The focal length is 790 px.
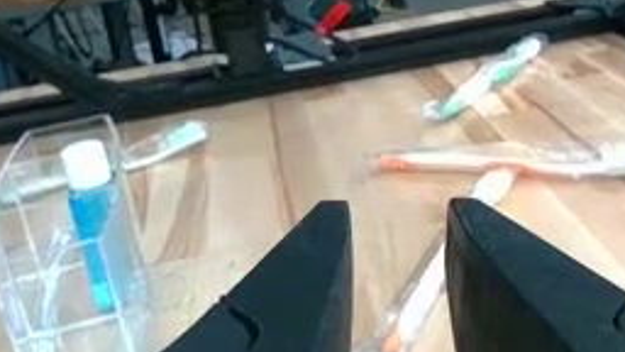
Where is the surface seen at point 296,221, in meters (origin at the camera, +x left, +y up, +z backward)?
(0.010, -0.028, -0.524)

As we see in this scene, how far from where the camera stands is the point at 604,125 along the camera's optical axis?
577 mm

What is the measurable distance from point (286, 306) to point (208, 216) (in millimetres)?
478

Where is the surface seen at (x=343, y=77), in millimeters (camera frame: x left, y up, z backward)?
(-30, 95, -759)

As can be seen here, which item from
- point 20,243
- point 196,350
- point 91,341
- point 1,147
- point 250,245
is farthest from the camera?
point 1,147

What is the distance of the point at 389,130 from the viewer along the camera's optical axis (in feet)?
2.07

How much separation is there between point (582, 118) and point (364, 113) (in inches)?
7.03

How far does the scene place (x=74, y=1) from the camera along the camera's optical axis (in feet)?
5.66

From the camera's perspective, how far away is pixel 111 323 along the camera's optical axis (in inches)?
17.70

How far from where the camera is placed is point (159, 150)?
0.66 meters

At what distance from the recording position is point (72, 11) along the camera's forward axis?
1741 millimetres

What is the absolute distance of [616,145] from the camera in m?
0.54

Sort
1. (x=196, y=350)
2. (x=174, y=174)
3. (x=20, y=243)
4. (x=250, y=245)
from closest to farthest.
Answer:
(x=196, y=350), (x=250, y=245), (x=20, y=243), (x=174, y=174)

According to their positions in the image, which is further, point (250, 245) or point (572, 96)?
point (572, 96)

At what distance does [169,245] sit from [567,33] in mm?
462

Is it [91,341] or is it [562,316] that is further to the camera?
[91,341]

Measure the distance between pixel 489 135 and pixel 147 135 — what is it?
0.30 m

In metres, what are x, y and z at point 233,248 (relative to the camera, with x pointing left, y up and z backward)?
(0.049, -0.044, -0.505)

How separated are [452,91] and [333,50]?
0.15 meters

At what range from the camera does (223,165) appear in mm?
624

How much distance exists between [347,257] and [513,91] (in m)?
0.60

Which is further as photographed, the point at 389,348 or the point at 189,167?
the point at 189,167

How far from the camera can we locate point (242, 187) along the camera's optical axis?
58.5 centimetres
